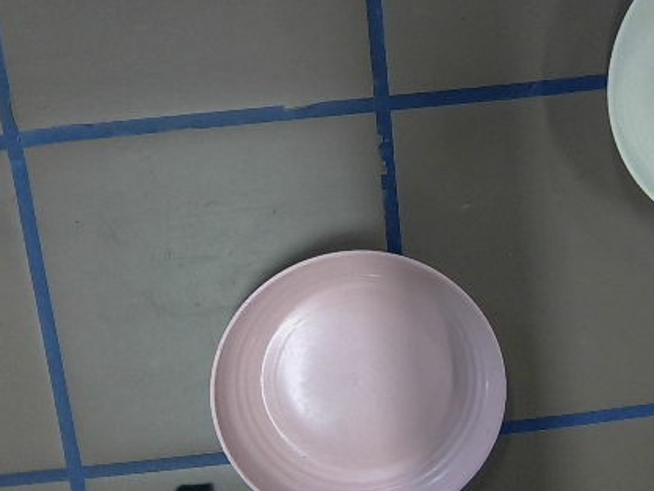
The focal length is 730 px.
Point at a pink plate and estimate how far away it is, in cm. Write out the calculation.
Location: (358, 389)
Edge pixels: (210, 389), (504, 389)
Apparent size = 504 - 210 = 294 px
Physical size ≈ 20.5 cm
Distance from the camera = focal length × physical size / apparent size = 730 × 20.5 / 294 = 50.9 cm
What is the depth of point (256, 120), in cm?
48.2
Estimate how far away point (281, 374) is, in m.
0.517
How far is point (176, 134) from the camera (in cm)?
48.1
